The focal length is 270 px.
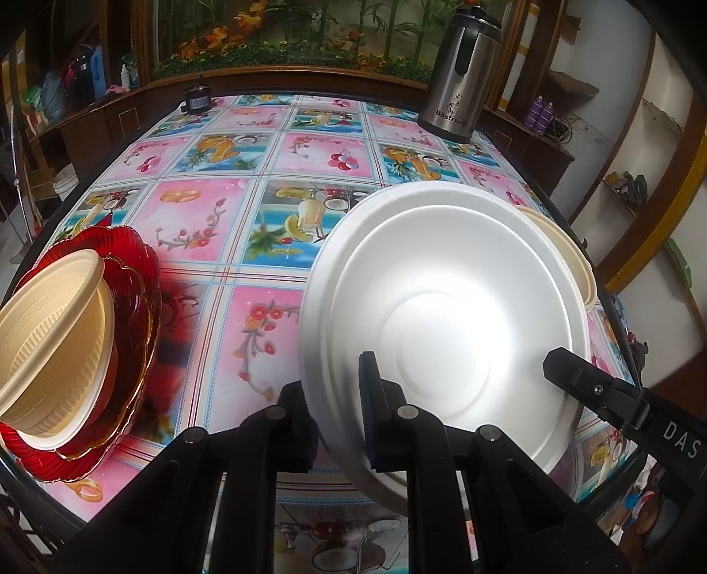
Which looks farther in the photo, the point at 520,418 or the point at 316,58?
the point at 316,58

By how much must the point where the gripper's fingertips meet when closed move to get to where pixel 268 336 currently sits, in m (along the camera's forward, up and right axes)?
(0.051, 0.003, -0.049)

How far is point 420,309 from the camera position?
148mm

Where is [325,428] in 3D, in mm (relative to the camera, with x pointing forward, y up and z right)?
(77, -43, -4)

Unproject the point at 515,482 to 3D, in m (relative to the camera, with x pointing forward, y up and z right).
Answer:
(0.045, -0.049, 0.044)

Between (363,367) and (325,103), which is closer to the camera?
(363,367)

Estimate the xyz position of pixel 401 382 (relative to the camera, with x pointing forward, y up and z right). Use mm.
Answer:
(135, -49, 32)

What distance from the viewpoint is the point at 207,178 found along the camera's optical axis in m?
0.282

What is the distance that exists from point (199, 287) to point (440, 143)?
0.485 m

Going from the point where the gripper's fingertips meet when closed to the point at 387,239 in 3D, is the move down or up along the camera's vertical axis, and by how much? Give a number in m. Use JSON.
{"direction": "up", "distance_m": 0.057}

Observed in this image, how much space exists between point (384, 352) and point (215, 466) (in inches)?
3.90

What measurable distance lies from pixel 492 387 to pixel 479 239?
8.7cm

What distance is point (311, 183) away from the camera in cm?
29.2

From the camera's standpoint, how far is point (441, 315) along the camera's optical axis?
149 mm

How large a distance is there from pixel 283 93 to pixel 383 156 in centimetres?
36.5

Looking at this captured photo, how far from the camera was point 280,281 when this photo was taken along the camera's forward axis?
0.210 meters

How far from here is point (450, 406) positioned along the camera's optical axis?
0.436 feet

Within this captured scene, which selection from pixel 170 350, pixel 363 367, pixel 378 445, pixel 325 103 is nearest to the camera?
pixel 378 445

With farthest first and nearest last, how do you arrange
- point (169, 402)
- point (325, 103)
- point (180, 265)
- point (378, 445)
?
1. point (325, 103)
2. point (180, 265)
3. point (169, 402)
4. point (378, 445)

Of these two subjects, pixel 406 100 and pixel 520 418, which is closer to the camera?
pixel 520 418

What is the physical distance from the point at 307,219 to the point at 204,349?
6.08 inches

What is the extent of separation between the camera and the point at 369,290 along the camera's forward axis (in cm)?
12.7

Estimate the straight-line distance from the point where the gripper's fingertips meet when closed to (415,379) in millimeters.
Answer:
43

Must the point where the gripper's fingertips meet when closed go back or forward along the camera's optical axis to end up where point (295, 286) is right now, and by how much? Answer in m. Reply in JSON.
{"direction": "forward", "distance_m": 0.078}

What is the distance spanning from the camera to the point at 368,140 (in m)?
0.396

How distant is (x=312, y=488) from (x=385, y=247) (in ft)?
0.447

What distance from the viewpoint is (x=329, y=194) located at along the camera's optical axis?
0.935 ft
